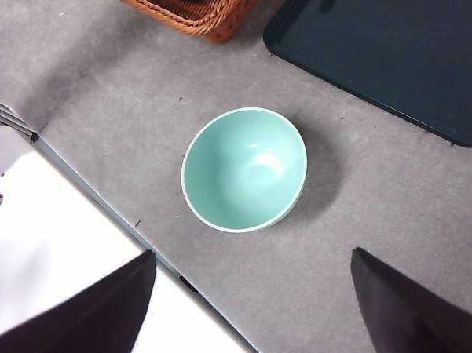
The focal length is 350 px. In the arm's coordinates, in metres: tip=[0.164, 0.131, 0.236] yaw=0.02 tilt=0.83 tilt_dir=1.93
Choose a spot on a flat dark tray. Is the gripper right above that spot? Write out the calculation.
Flat dark tray: pixel (404, 51)
Going straight down, the gripper lands at: (336, 299)
Gap right in the image ≈ 0.090 m
Gap up in the image ≈ 0.237 m
Image right, in the arm's axes = (cos(yaw), sin(yaw)) = (cos(0.02), sin(0.02)) = (1.000, 0.020)
Image up, in the arm's axes = (-sin(yaw), cos(yaw)) = (-0.020, 1.000)
Move = gap right × image right + gap up × image up = 0.090 × (1.000, 0.020) + 0.237 × (-0.020, 1.000) = (0.085, 0.239) m
Goal = tip + move = (0.164, 0.131) + (0.085, 0.239) = (0.249, 0.370) m
Length of the move = √(0.085² + 0.239²) = 0.254 m
Lined up (within 0.02 m)? 0.254 ≥ 0.02, so no
